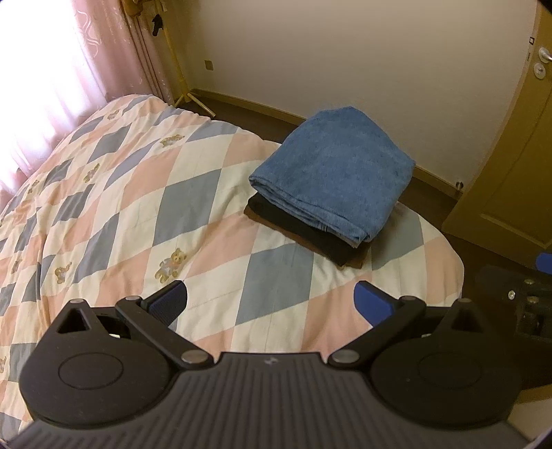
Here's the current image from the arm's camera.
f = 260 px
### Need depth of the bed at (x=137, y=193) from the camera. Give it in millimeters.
~551 mm

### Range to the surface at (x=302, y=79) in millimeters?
~1347 mm

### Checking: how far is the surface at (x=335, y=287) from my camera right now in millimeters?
~449 mm

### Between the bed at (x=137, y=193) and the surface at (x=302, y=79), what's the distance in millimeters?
~1209 mm

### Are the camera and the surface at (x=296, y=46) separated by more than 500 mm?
Yes

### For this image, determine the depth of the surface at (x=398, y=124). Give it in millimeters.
~1195 mm

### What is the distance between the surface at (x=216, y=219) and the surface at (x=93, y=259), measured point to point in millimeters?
~331 mm

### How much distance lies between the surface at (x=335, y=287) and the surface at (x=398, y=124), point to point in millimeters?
~1131 mm

